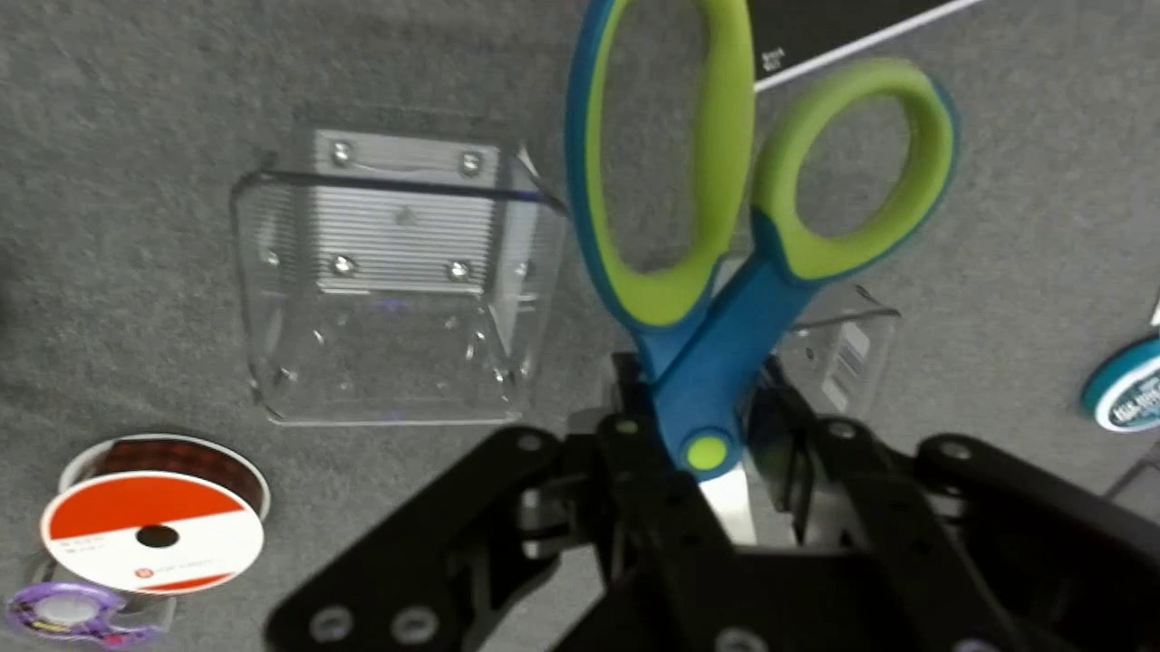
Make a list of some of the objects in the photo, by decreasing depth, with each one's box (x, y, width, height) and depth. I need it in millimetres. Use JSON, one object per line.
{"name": "red plaid ribbon spool", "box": [41, 434, 229, 161], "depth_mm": 336}
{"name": "clear plastic bin", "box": [717, 257, 184, 161], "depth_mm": 332}
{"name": "clear plastic bin", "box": [231, 126, 338, 299], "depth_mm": 306}

